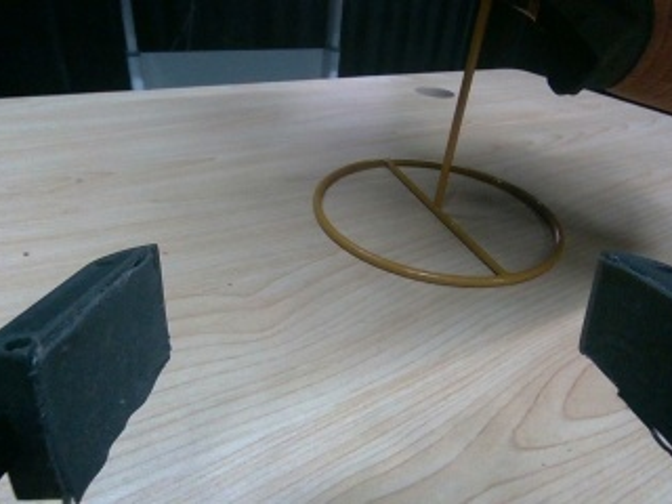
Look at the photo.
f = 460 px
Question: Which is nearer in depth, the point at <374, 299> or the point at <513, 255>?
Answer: the point at <374, 299>

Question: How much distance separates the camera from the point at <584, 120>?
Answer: 52 cm

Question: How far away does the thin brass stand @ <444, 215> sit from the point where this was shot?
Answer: 30 cm

